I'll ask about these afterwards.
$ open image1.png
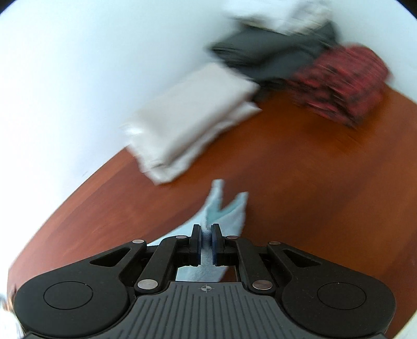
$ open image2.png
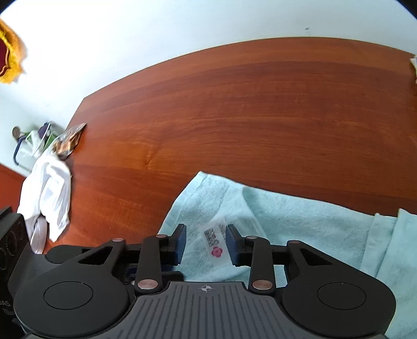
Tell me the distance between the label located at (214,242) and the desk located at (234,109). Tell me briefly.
Best guess: 0.223 metres.

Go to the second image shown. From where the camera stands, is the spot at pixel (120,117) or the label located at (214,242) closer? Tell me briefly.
Closer: the label located at (214,242)

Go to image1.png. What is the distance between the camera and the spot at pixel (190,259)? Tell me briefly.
Roughly 0.092 metres from the viewpoint.

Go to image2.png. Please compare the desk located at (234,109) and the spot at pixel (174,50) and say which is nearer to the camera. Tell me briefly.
the desk located at (234,109)

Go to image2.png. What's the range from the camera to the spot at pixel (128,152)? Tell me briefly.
Estimated at 0.405 metres.

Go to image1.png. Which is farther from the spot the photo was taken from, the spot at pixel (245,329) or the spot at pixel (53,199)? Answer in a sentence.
It's the spot at pixel (53,199).

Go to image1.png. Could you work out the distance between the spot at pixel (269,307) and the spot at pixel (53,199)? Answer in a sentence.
I'd say 0.786 metres.

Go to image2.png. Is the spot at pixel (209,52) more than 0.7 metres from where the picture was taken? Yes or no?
No

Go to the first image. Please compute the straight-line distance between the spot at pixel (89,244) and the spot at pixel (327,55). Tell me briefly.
Around 0.727 metres, point to point.

